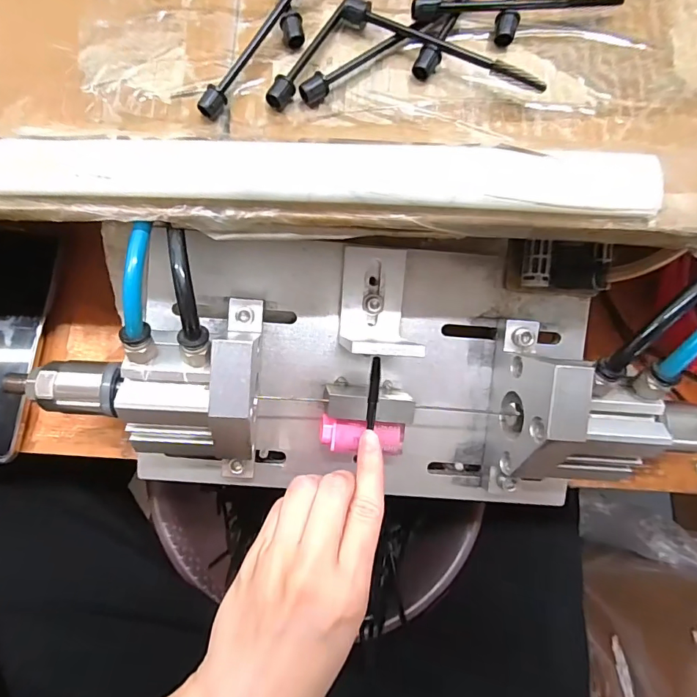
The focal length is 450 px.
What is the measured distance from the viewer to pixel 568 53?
226 millimetres

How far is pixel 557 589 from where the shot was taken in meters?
0.469

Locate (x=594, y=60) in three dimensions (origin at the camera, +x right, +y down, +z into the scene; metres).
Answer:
(0.117, -0.140, 0.227)

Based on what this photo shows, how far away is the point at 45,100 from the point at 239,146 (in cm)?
10.4

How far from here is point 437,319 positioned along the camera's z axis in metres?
0.291

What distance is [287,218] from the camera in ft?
0.656

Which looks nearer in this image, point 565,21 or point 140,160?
point 140,160

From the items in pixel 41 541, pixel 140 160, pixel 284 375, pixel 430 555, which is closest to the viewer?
pixel 140 160

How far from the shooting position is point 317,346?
0.931ft

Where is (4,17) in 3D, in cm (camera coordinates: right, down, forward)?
(-17.4, -16.7, 20.8)

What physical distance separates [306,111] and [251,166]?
45mm

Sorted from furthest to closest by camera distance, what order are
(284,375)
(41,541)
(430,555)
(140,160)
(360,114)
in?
(430,555)
(41,541)
(284,375)
(360,114)
(140,160)

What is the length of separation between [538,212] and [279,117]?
126 millimetres

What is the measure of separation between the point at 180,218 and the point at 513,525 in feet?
1.457

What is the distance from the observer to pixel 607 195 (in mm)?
205

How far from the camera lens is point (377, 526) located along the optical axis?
233mm

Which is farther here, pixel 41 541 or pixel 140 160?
pixel 41 541

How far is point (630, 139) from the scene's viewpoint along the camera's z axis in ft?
0.718

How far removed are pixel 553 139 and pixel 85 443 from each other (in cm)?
32.8

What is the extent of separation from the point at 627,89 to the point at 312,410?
23.3 centimetres

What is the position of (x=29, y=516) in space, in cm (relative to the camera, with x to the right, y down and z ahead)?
(-26.7, 14.0, 35.9)

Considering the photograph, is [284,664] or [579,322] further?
[579,322]

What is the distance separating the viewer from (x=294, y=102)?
8.34 inches
